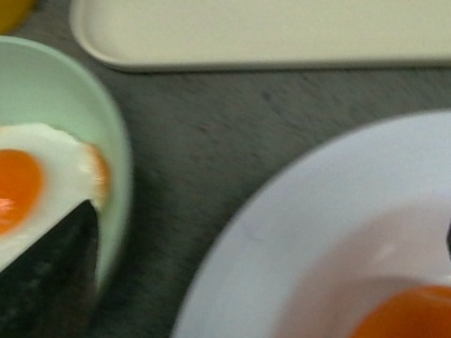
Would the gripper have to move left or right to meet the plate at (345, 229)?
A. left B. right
B.
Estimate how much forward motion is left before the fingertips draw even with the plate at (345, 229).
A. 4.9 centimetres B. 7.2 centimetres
B.
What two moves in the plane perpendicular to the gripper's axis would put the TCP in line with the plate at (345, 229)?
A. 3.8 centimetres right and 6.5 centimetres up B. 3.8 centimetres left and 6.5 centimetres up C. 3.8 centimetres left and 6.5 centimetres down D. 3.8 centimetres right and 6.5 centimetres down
D.
